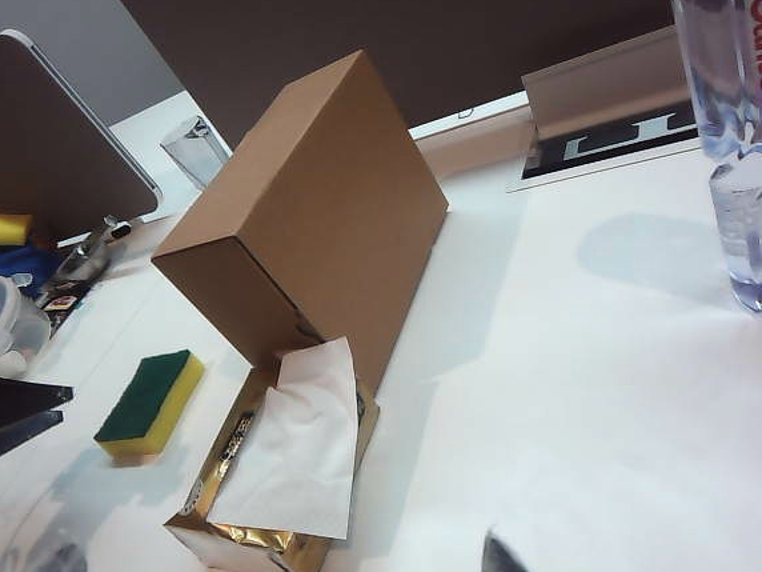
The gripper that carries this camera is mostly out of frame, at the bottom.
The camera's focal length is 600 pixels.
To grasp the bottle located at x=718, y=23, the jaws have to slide right.
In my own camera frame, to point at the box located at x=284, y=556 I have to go down.
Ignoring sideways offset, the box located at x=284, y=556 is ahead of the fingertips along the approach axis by 16 centimetres.
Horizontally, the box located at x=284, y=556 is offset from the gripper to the left.
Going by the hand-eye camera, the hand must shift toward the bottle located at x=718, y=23 up.
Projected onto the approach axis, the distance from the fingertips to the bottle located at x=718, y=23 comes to 21 centimetres.
